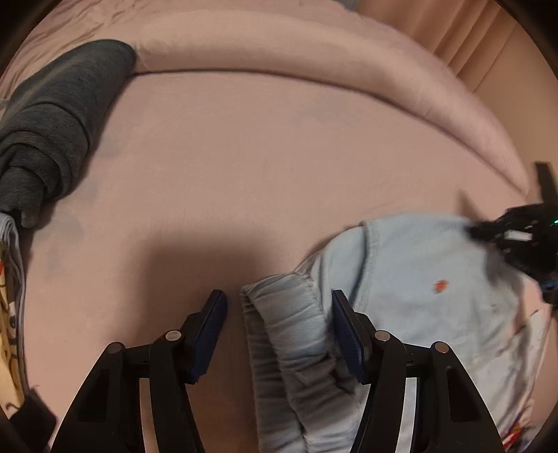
Seen from the camera, pixel <177, 256> lies at a depth of 128 millimeters.
Between pixel <218, 395> and pixel <164, 118>, the object deeper in the scene is pixel <164, 118>.
Pixel <244, 228> has a depth from the camera of 145 millimeters.
When pixel <331, 220> and pixel <250, 71> are compared by distance to the camera, the closer is pixel <331, 220>.
